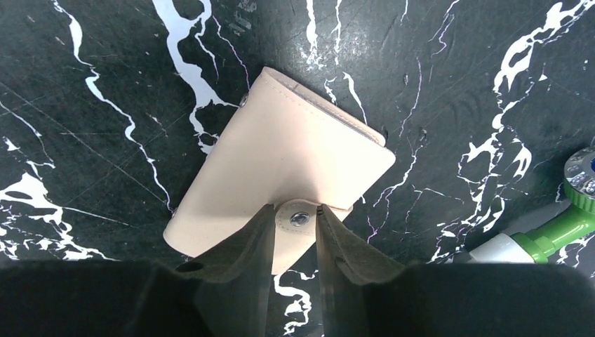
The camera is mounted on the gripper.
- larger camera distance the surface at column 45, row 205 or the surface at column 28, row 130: The surface at column 45, row 205.
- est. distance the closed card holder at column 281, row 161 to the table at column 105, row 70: 3.1 in.
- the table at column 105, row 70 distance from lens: 4.6 in.
